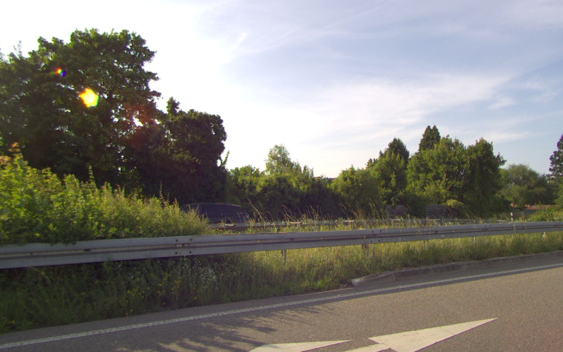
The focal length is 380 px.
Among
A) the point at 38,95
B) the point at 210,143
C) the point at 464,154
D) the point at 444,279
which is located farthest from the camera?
the point at 464,154

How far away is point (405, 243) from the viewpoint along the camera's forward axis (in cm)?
797

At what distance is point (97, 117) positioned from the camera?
71.5 feet

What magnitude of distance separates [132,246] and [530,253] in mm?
9511

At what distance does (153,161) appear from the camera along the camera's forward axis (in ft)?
78.0

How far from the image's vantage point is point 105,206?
6090mm

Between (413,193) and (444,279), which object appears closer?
(444,279)

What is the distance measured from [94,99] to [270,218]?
15.9 meters

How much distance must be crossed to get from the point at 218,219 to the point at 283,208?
62.6 feet

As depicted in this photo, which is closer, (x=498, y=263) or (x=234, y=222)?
(x=498, y=263)

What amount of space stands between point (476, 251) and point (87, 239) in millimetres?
7927

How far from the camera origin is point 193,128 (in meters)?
25.2

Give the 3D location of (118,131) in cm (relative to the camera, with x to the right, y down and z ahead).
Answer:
(-1032, -269, 2452)

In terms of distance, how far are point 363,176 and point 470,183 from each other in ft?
57.9

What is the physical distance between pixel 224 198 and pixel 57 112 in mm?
11161

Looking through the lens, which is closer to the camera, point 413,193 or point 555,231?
point 555,231

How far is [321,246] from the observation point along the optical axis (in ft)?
27.0

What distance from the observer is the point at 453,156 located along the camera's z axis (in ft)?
142

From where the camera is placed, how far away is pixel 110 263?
5447 mm

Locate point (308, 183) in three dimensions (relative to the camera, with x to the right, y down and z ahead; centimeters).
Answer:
(217, 58, 3070)

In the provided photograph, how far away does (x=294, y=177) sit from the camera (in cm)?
3123

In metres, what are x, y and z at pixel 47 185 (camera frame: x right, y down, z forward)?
(-4.19, 0.17, 6.88)

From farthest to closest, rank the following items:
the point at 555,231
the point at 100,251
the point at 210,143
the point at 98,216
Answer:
the point at 210,143
the point at 555,231
the point at 98,216
the point at 100,251
